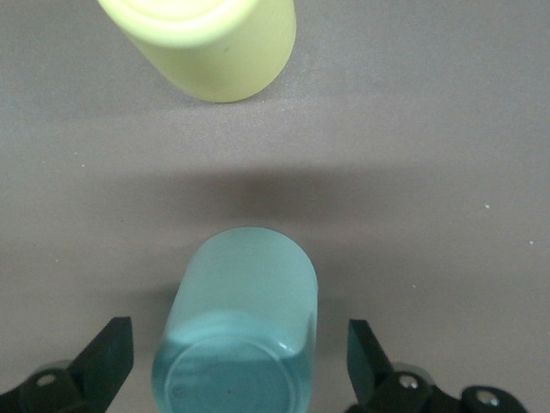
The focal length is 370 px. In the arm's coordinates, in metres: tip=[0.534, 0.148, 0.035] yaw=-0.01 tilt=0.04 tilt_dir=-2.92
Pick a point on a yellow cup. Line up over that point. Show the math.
Yellow cup: at (214, 27)
Spot straight below the gripper: (244, 329)
Offset right in the image ≈ -0.002 m
Offset up in the image ≈ 0.115 m
Image right, in the arm's axes = (cos(yaw), sin(yaw)) = (cos(-0.01), sin(-0.01)) = (1.000, -0.010)
Image up, in the arm's axes = (-sin(yaw), cos(yaw)) = (0.010, 1.000)
Move = offset right × image right + offset up × image up = -0.002 × (1.000, -0.010) + 0.115 × (0.010, 1.000) = (-0.001, 0.115) m
Goal = tip + move = (0.534, 0.148) + (-0.001, 0.115) = (0.533, 0.263) m
Length of the move = √((-0.001)² + 0.115²) = 0.115 m
Lined up before the move (within 0.02 m)? 0.115 ≥ 0.02, so no
